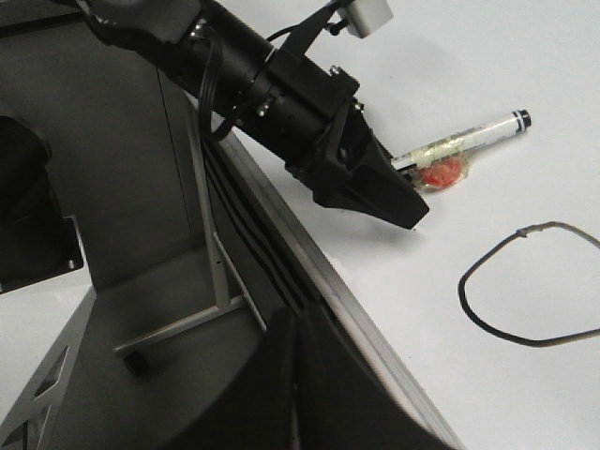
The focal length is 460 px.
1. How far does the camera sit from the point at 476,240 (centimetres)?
31.4 cm
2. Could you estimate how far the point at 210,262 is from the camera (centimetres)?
108.4 cm
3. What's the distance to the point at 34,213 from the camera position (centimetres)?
43.3 cm
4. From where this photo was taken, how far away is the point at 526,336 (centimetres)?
27.8 cm
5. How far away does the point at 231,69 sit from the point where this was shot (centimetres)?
26.3 cm
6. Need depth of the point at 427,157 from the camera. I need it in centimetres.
33.3 cm
